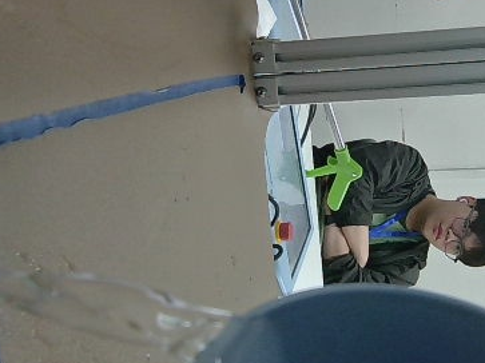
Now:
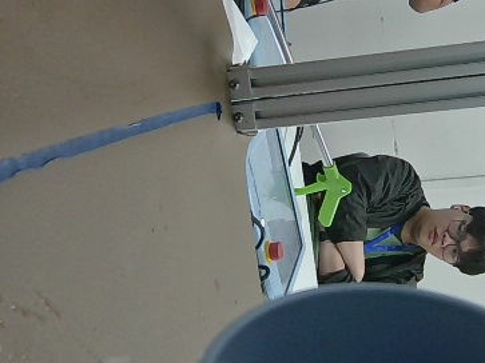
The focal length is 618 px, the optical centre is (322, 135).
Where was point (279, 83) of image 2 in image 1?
[303, 58]
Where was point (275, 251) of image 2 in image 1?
[286, 231]
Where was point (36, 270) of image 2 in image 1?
[62, 232]
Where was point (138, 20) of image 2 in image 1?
out of view
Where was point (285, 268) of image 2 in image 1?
[293, 249]
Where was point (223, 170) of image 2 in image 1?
[243, 144]
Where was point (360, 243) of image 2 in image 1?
[365, 228]
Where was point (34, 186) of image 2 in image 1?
[62, 145]
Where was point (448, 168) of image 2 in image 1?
[455, 158]
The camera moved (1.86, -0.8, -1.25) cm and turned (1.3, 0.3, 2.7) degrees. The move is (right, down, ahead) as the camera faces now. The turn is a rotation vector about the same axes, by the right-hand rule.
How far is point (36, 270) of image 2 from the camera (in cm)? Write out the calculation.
Match in image 1: (62, 232)
Lens distortion: small
Corrected for the turn = (62, 232) rotated by (-1.3, -0.3, -2.7) degrees = (62, 259)
Parallax in x = 62 - 36 = 26 px
Pixels from centre = 62 - 322 = -260 px
Depth = (focal length · move right - pixels from centre · move ahead) / parallax = (618 · 1.86 - (-260) · (-1.25)) / 26 = (1149.48 - 325) / 26 = 824.48 / 26 = 31.7 cm
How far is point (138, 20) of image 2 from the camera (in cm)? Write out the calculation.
Match in image 1: out of view, so can't triangulate
Depth by eye ≈ 44.8 cm
